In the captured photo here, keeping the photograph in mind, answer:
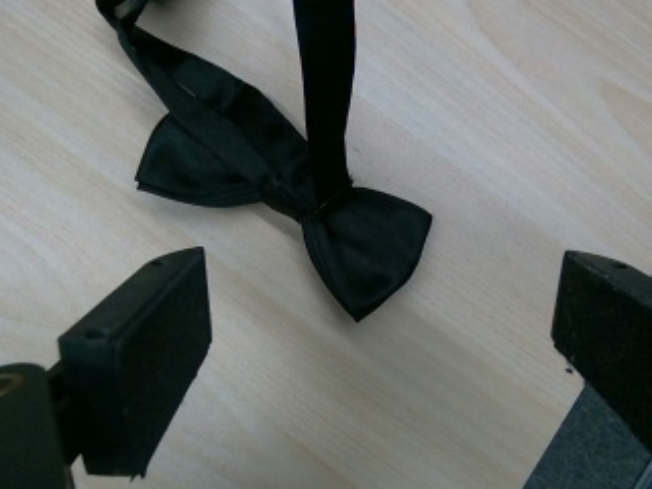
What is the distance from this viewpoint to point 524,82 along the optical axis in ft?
0.57

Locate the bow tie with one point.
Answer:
[320,214]

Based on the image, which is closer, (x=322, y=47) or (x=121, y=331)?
(x=121, y=331)

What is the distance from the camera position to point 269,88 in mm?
170

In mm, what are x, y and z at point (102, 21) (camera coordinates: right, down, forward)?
(-84, -84, 170)

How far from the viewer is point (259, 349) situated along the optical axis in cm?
16.2

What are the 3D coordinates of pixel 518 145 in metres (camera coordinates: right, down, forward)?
(0.076, -0.039, 0.172)

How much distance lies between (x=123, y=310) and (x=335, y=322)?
0.10m

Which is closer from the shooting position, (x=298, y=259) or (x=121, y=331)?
(x=121, y=331)

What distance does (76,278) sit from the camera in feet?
0.53

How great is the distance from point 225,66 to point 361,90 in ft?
0.17

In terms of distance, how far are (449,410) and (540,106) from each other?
0.408ft

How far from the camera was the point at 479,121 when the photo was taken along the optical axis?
0.17m

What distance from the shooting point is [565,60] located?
0.18 metres

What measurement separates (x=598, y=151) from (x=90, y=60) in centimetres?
20.0

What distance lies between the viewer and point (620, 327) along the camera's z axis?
7.6cm

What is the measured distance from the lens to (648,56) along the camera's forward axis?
0.18 metres

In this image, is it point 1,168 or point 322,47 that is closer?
point 322,47
